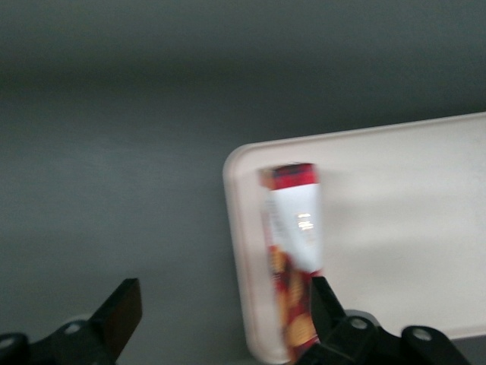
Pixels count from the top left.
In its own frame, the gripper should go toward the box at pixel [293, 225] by 2 inches to the right and 0 inches up.
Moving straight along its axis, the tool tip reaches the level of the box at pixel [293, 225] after 3 inches.
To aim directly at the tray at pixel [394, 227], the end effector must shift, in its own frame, down.
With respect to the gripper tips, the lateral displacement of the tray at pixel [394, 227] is 8 inches to the right.
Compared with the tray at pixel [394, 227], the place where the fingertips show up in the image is lower.
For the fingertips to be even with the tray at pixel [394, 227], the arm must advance 7 inches.
